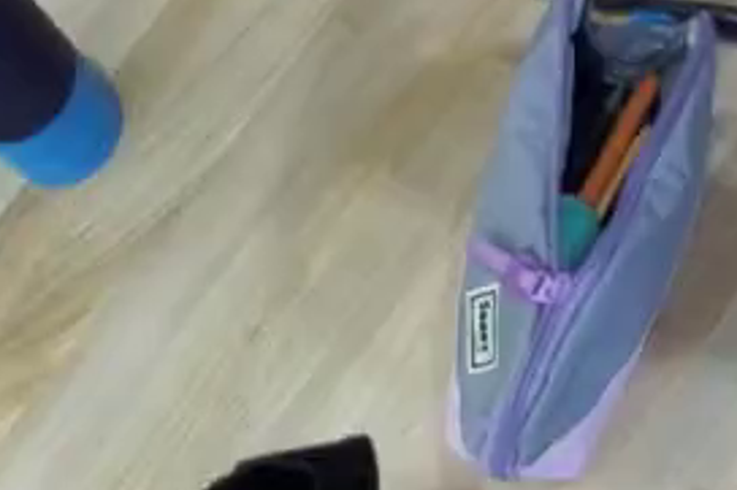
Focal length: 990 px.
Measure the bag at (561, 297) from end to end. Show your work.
Actual size ≈ 22.5 cm
Edges: (514, 478), (637, 15)
Size in pixels = sqrt((637 - 514)^2 + (478 - 15)^2) = 479 px
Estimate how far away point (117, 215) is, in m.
0.561
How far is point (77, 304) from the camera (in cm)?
55.4
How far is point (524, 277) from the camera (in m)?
0.413
